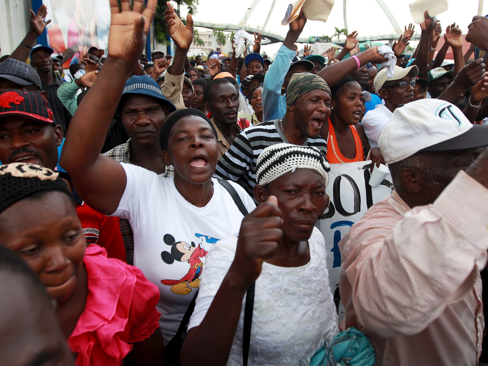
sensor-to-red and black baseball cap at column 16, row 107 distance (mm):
1141
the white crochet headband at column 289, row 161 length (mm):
170
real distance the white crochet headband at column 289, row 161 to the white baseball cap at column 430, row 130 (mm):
319
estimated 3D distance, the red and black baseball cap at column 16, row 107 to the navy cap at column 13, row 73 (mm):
772
